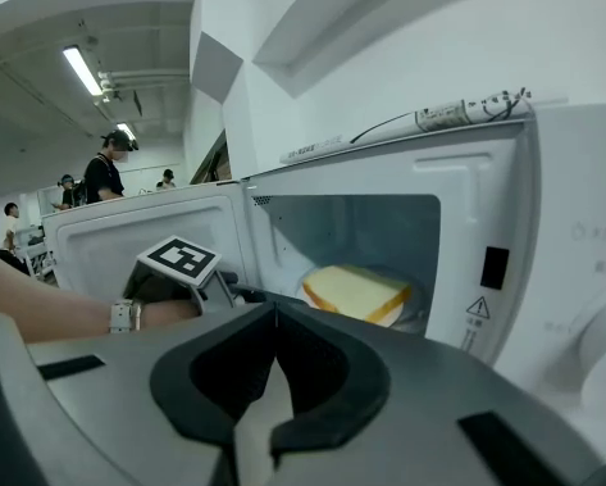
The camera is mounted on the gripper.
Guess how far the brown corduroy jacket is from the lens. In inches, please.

I don't see a brown corduroy jacket.

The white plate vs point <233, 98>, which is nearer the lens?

the white plate

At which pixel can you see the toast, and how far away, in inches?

<355, 290>, 11 in

